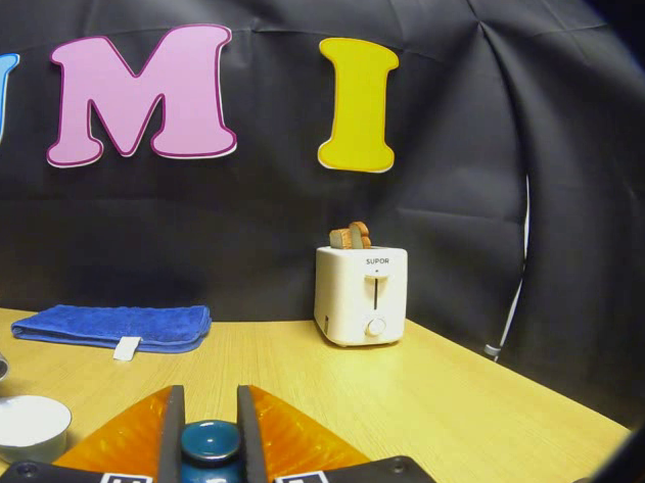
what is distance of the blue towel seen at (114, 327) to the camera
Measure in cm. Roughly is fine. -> 46 centimetres.
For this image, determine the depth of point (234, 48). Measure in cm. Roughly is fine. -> 51 centimetres.
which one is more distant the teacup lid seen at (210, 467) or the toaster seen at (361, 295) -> The toaster.
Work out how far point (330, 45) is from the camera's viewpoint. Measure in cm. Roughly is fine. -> 55 centimetres.
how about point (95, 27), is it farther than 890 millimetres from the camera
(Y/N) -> N.
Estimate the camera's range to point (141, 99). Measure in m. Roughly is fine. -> 0.48 metres.
